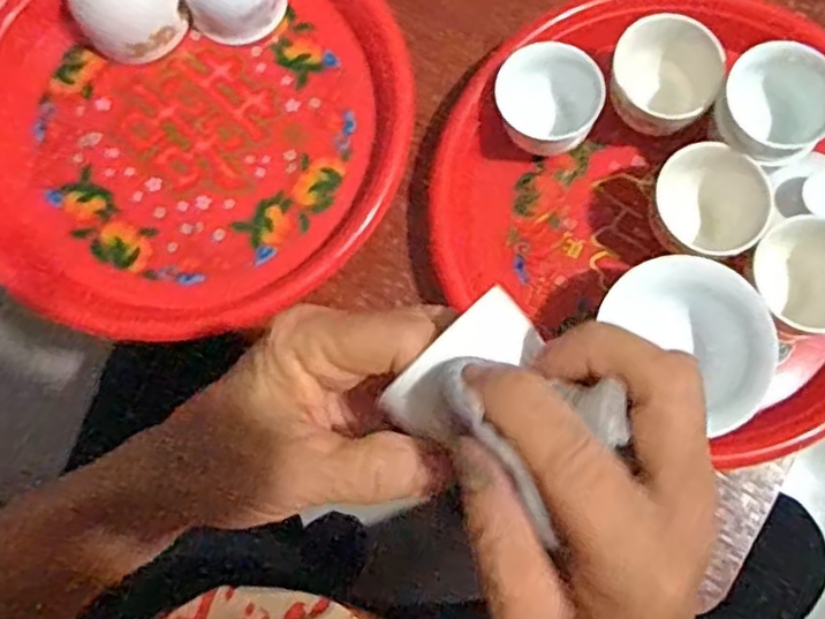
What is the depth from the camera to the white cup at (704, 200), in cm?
38.6
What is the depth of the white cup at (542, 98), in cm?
39.8
